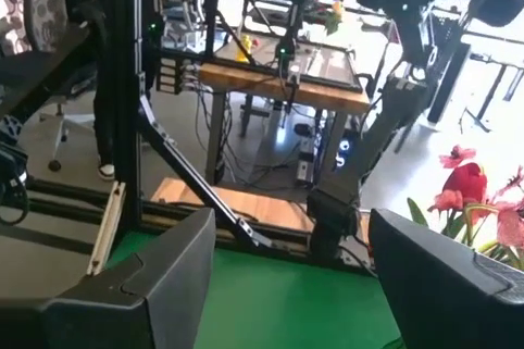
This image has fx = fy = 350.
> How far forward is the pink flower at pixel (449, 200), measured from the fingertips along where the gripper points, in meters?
0.164 meters along the approach axis.
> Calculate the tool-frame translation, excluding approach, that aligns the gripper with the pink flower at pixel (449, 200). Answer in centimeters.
Move 13.8 centimeters right and 7.2 centimeters down.
